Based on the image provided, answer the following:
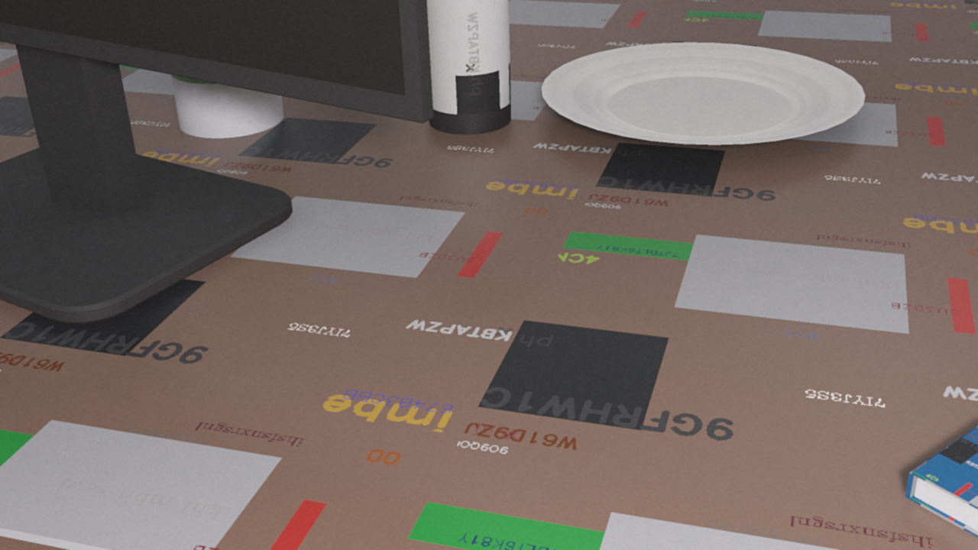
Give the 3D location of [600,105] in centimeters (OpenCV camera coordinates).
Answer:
(8.1, -12.3, 81.5)

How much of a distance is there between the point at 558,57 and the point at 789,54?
0.19 meters

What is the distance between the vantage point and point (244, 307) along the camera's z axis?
22.72 inches

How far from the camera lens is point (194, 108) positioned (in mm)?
792

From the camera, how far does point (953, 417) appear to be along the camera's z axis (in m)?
0.47

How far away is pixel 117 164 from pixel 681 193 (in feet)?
1.10

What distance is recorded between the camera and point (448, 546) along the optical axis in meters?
0.41

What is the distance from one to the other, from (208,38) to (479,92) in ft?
0.88

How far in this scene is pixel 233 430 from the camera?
0.48 meters

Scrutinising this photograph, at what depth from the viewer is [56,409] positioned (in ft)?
1.64

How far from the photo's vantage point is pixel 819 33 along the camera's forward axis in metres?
0.98

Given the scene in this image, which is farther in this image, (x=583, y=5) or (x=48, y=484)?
(x=583, y=5)

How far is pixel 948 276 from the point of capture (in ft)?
1.91

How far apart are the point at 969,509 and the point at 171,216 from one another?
45.4cm

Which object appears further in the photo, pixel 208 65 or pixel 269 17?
pixel 208 65

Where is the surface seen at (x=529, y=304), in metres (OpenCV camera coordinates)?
(0.020, 0.015, 0.570)

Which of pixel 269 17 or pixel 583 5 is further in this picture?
pixel 583 5

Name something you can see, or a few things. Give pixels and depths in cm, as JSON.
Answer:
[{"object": "plate", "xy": [703, 93], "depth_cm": 83.8}]
